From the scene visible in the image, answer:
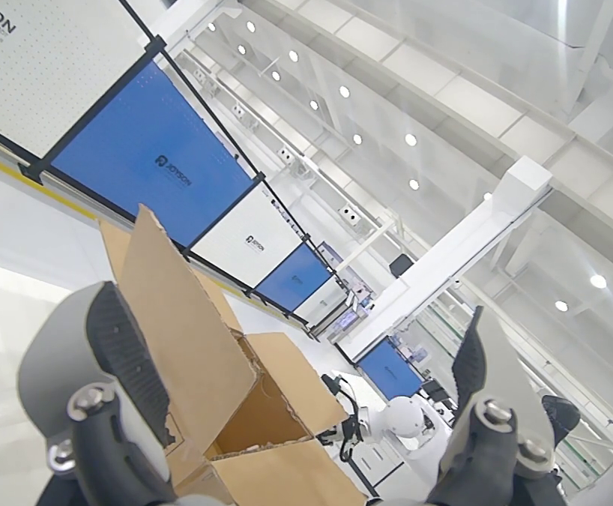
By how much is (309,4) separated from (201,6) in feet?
6.637

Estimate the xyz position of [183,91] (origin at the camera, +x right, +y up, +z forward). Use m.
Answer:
(-0.967, 1.269, 2.898)

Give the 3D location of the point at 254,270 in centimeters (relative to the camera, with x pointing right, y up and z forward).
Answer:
(-65.2, -22.7, 454.2)

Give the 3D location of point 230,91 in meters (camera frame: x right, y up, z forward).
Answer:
(-1.515, 3.203, 7.407)

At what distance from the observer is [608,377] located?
5.959 meters

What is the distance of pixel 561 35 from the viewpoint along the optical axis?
180.20 inches

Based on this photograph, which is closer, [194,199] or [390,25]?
[194,199]

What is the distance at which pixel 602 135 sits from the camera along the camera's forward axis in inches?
183.03

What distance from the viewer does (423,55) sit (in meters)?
5.957

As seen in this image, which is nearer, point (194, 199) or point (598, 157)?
point (194, 199)

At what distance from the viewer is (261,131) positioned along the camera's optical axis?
24.546 ft

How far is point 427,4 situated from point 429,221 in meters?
3.527

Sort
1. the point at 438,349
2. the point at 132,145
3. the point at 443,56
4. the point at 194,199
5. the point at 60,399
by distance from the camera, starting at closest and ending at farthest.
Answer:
the point at 60,399 < the point at 132,145 < the point at 194,199 < the point at 443,56 < the point at 438,349

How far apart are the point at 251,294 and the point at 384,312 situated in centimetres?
227.5

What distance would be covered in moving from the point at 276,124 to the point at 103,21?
5633 mm

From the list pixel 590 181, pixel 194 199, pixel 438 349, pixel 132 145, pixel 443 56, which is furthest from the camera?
pixel 438 349

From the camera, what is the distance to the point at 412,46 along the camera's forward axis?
6053mm

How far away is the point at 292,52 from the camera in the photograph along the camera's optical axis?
756.8cm

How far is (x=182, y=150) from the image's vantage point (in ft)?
9.498

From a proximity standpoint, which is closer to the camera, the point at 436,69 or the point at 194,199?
the point at 194,199

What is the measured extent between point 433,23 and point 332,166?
287.8 centimetres

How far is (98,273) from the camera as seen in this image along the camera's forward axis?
6.784ft

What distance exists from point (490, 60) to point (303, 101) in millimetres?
3594
